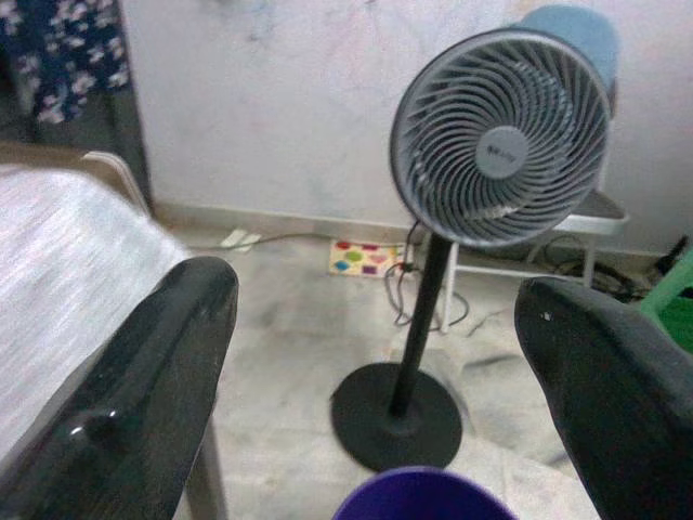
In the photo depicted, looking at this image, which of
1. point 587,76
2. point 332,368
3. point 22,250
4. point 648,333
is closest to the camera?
point 648,333

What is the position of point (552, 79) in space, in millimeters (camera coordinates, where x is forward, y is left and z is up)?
(493, -225, 201)

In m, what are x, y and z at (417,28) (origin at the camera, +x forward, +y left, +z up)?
(1.150, -0.172, 0.601)

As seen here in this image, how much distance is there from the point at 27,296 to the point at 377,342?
0.963 meters

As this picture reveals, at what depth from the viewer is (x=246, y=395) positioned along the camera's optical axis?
3.100 feet

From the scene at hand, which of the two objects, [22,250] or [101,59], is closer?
[22,250]

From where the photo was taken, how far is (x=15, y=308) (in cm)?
18.7

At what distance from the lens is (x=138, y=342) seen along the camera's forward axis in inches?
2.54

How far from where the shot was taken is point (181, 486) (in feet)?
0.245

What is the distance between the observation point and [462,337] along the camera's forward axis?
1.163 m

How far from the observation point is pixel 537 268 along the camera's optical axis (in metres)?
1.454

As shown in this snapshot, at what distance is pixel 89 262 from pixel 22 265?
3.0 centimetres

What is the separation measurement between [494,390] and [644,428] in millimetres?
1062

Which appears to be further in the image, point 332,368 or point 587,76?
point 332,368

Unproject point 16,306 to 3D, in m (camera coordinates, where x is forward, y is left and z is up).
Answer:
(0.188, 0.143, -0.020)

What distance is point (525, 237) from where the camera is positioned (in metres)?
0.563

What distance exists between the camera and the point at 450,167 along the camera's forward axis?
1.743ft

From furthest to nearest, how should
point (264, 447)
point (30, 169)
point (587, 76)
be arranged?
point (264, 447) → point (587, 76) → point (30, 169)

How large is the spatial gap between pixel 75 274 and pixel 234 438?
750 mm

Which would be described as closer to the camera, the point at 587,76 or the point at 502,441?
the point at 587,76

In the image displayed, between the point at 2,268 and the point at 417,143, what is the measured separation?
0.431m

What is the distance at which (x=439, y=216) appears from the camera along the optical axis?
1.835 ft

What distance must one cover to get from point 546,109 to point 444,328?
29.37 inches
